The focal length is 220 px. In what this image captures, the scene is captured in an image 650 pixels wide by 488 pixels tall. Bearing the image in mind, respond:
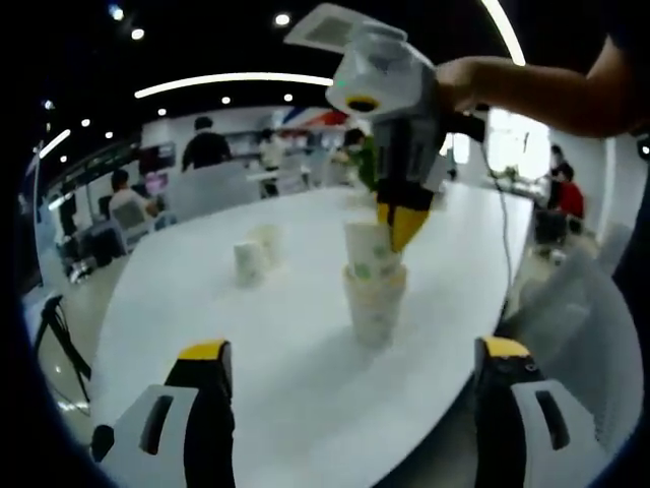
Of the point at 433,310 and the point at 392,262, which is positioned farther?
the point at 433,310

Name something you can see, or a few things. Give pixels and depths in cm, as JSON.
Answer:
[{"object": "white table", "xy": [295, 336], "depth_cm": 27.5}, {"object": "paper cup", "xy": [370, 254], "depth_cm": 20.8}]

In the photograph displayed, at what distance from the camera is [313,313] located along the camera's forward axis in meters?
0.317

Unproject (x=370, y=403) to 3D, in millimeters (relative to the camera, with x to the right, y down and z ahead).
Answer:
(24, 158, 183)

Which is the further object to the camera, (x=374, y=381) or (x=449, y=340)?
(x=449, y=340)

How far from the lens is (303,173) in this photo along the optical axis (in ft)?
9.746

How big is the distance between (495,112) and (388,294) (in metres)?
5.807

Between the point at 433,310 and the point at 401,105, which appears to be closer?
the point at 401,105

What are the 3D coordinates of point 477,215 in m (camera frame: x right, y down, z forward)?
(0.557, -0.149, 0.796)

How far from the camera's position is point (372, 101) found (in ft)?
0.433

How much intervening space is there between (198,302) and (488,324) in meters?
0.497

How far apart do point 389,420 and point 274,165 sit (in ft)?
14.701

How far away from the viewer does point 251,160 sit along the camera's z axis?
444.4cm

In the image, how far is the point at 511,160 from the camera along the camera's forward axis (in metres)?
3.602

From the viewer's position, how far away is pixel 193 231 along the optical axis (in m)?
0.719

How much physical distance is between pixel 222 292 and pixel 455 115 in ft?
1.448

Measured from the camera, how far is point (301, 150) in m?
4.895

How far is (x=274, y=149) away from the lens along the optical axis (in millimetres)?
3888
